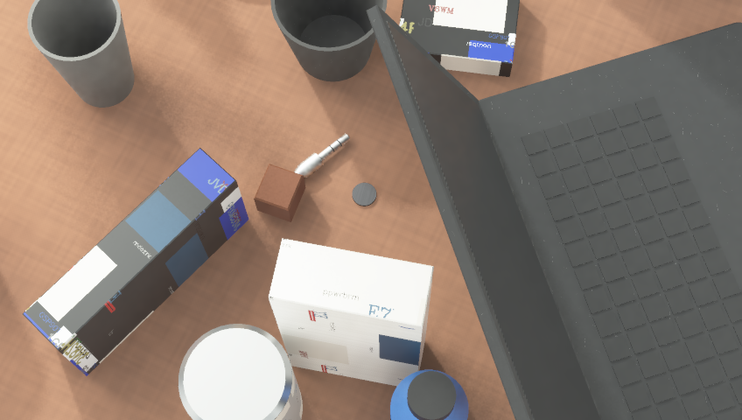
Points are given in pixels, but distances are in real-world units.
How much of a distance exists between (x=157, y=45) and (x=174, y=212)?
0.197 meters

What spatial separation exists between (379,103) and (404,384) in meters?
0.272

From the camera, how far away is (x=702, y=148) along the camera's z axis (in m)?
0.938

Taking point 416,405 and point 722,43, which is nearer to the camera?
point 416,405

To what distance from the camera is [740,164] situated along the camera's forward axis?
0.933m

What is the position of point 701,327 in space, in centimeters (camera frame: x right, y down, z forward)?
(24.2, 8.6, 88.9)

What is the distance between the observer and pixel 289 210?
91.0 cm

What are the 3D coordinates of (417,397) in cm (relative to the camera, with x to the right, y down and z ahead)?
(2.9, 11.5, 74.4)

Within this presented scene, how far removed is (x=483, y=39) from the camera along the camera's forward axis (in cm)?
95.8

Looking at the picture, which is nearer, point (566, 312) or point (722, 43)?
point (566, 312)

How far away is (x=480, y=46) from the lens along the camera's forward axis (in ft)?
3.137

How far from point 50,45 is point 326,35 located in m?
0.218

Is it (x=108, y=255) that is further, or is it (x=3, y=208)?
(x=3, y=208)

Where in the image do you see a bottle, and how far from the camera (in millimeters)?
(429, 398), 744 millimeters

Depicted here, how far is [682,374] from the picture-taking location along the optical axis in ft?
2.879

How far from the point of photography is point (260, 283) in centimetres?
91.8

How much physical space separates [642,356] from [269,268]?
28.4cm

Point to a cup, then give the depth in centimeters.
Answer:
(328, 31), 98.6 centimeters

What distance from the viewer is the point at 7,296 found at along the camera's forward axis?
0.918 metres
